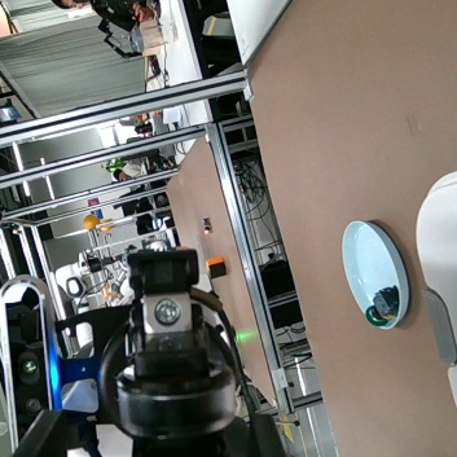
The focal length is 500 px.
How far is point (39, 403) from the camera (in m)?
0.297
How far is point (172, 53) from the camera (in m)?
2.371
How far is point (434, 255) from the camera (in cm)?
38.8
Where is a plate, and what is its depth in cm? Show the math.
Location: (374, 267)
Opposite edges: (361, 222), (391, 328)
Span in pixels = sqrt((391 - 361)^2 + (328 - 222)^2) = 110 px
Actual span ≈ 17.6 cm
Distance = focal length * actual span / span in pixels = 500 * 17.6 / 110 = 80.0 cm
